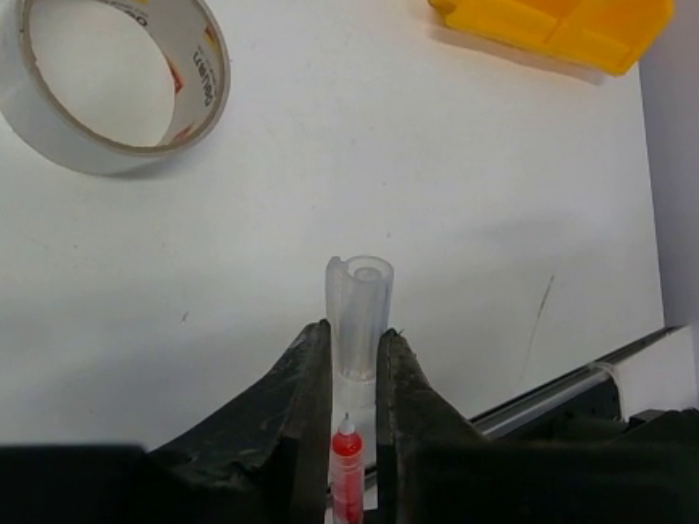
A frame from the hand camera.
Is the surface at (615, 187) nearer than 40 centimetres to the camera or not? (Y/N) N
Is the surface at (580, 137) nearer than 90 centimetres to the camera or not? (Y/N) Y
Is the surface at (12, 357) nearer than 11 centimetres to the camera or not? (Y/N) N
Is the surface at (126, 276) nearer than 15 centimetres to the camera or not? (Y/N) N
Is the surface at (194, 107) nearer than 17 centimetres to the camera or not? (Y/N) N
